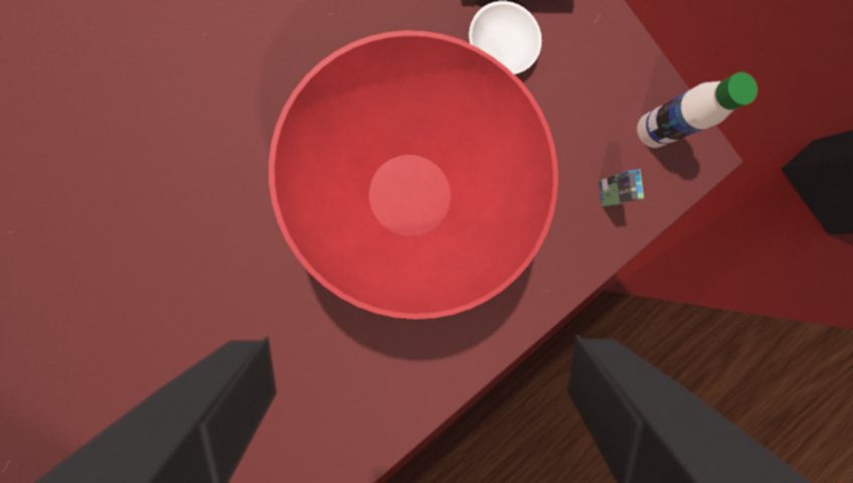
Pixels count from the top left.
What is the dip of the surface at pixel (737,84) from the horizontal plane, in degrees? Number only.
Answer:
0
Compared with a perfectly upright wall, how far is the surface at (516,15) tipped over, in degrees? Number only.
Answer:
39
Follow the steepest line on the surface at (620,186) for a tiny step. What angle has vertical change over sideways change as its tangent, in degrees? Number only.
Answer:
90
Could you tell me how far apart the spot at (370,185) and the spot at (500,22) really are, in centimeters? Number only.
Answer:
24.4
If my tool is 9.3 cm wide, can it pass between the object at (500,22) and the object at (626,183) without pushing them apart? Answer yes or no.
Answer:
Yes.
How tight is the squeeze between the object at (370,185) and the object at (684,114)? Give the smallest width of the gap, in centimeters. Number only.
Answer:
17.5
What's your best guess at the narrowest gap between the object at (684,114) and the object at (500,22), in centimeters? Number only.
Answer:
14.9
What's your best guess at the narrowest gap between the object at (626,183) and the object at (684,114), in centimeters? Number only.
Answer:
6.5
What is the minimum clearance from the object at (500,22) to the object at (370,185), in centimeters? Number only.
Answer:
8.1
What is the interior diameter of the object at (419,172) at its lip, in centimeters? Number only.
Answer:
22.9
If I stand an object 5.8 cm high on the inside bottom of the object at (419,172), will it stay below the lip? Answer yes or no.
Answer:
Yes.
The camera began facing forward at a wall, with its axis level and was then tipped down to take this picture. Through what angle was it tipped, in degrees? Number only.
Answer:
83
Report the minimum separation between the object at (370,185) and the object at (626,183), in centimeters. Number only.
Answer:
12.1
